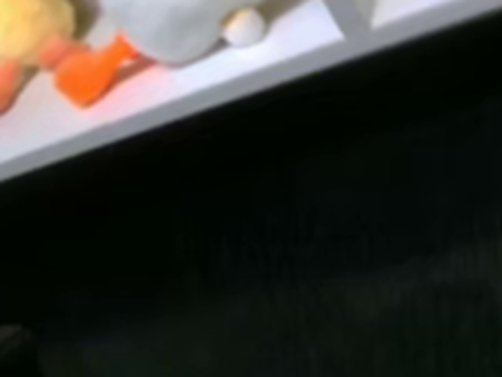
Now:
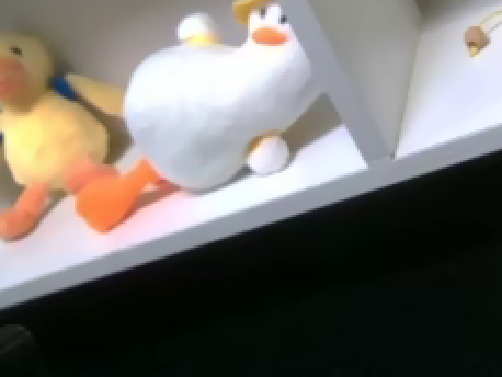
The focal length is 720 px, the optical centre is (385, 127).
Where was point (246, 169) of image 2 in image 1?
[222, 42]
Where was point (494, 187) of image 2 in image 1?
[460, 51]
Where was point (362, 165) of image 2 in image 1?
[339, 35]
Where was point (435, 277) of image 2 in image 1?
[407, 138]
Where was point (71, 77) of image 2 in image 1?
out of view
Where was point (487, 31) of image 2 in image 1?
out of view
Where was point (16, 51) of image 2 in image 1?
out of view
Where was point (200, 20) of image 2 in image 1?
out of view
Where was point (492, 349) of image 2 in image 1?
[463, 201]
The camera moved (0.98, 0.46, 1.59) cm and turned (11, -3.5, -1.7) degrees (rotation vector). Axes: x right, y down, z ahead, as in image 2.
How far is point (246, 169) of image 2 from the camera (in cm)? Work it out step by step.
In image 1: (222, 42)
Lens distortion: small
Corrected for the turn = (222, 42) rotated by (-11, 3.5, 1.7) degrees = (269, 177)
Shift in x = 269 − 246 = 23 px
Pixels from centre = 269 − 385 = -116 px
Depth = (focal length × move right − pixels from centre × move ahead) ÷ shift = (720 × 0.98 − (-116) × 1.59) ÷ 23 = (705.6 − (-184.44)) ÷ 23 = 890.04 ÷ 23 = 38.7 cm
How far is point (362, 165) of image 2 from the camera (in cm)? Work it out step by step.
In image 1: (339, 35)
Lens distortion: small
Corrected for the turn = (339, 35) rotated by (-11, 3.5, 1.7) degrees = (384, 173)
Shift in x = 384 − 362 = 22 px
Pixels from centre = 384 − 385 = -1 px
Depth = (focal length × move right − pixels from centre × move ahead) ÷ shift = (720 × 0.98 − (-1) × 1.59) ÷ 22 = (705.6 − (-1.59)) ÷ 22 = 707.19 ÷ 22 = 32.1 cm
